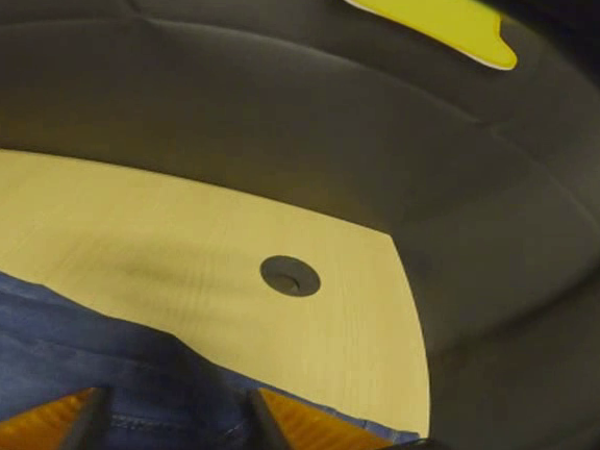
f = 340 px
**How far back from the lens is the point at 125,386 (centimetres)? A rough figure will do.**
13

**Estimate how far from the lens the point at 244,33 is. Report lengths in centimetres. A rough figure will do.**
24

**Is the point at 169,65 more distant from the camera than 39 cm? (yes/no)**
no

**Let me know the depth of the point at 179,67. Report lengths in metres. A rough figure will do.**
0.25

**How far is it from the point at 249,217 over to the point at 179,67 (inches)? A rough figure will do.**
7

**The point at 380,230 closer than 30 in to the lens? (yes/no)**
yes

